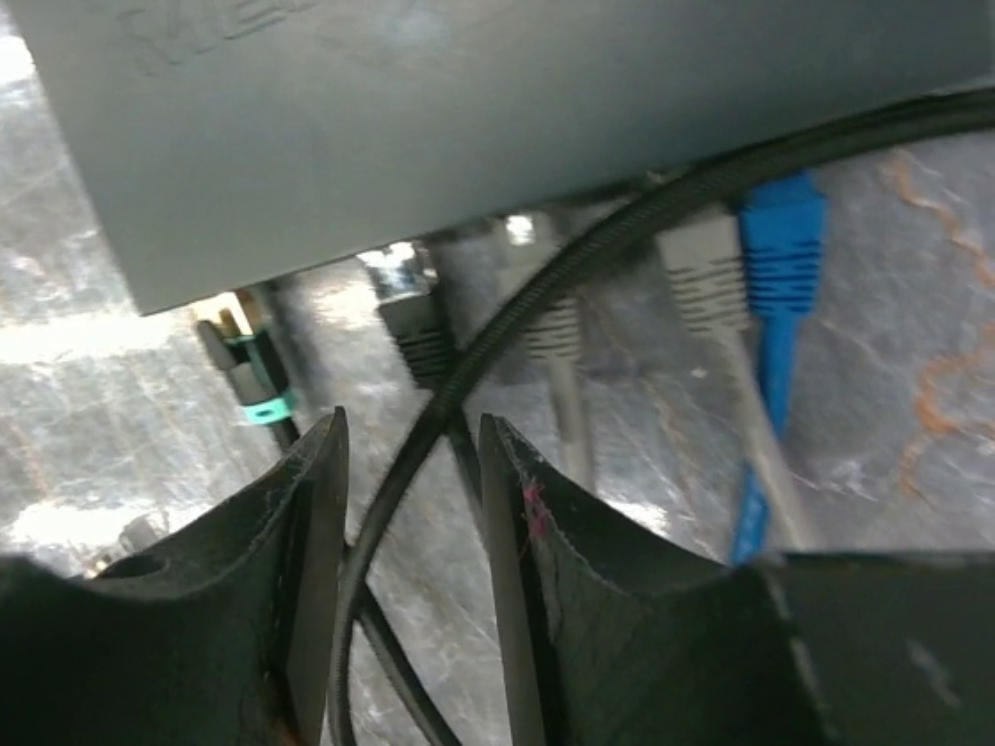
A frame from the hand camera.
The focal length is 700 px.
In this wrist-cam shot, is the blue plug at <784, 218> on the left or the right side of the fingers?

right

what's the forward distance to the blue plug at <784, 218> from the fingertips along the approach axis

1.3 cm

